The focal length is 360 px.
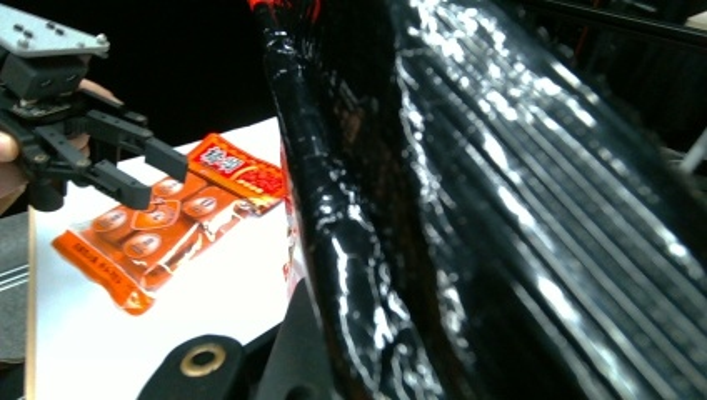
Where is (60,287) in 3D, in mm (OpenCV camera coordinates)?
(-315, 95, 388)

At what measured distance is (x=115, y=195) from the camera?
0.834ft

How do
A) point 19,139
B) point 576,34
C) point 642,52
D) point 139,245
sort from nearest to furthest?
point 19,139, point 139,245, point 642,52, point 576,34

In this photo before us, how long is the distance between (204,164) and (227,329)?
275 millimetres

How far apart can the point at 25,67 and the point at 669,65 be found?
2.102m

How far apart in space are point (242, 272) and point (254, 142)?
0.876 feet

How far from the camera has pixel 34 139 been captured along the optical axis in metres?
0.246

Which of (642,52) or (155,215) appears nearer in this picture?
(155,215)

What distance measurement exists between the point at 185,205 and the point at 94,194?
157mm

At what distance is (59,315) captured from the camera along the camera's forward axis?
36.2 cm

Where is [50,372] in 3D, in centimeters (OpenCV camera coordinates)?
(-26.8, 15.4, 32.0)

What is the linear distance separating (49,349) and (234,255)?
0.184 metres

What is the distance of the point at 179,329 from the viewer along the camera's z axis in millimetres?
350

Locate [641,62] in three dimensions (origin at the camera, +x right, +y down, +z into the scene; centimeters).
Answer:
(128.7, -61.4, 160.6)

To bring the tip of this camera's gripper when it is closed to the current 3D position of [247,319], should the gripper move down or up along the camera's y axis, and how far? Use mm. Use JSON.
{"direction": "down", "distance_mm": 112}

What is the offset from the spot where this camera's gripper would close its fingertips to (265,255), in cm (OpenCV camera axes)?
(-10.9, 5.8, 30.6)

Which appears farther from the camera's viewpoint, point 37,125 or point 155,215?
point 155,215

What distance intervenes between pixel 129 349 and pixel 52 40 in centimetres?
26.4

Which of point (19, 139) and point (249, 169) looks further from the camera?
point (249, 169)

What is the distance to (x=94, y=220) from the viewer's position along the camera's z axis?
0.438 metres

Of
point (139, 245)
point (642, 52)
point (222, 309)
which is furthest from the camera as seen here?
point (642, 52)

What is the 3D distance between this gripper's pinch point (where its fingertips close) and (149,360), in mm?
321

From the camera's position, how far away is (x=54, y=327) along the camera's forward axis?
0.353 m

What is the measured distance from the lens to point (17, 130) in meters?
0.244

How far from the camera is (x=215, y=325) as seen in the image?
35.3 cm

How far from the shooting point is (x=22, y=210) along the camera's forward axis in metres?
1.358

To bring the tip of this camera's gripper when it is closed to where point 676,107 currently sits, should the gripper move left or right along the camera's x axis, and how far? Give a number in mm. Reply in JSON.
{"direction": "right", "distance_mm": 1431}
